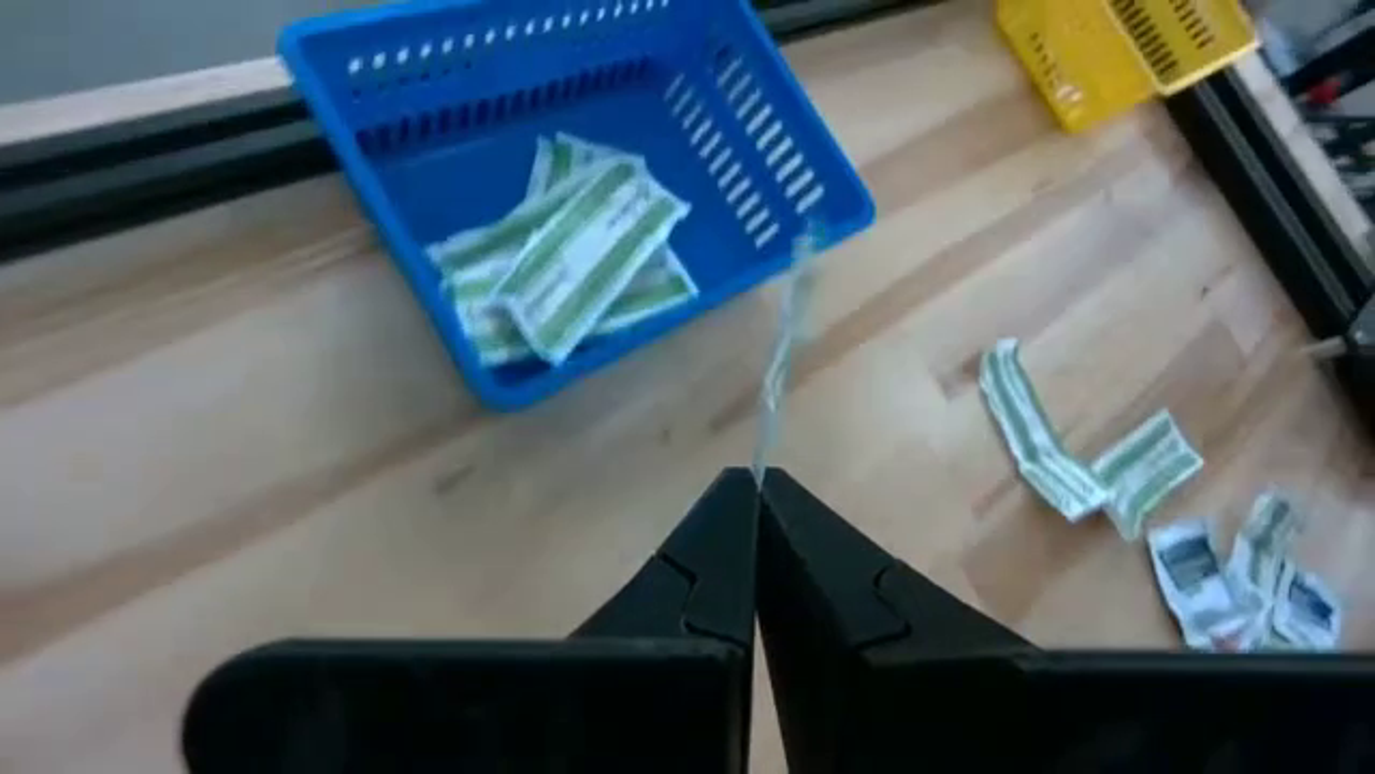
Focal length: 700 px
Compared with the green-and-white strip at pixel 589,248, the green-striped bandage packet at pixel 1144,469 sits to the right in the photo.
The direction the blue bin at pixel 437,82 must move sideways to be horizontally centred in the image is right.
the on-screen vertical direction for getting the blue bin at pixel 437,82 to the green-and-white strip is down
Toward the green-striped bandage packet, the blue bin at pixel 437,82 must move in the image in this vertical direction: down.
toward the green-and-white strip, the camera-relative depth direction for the green-striped bandage packet: closer
the depth move for the blue bin at pixel 437,82 to reach the green-striped bandage packet, relative to the camera, is farther
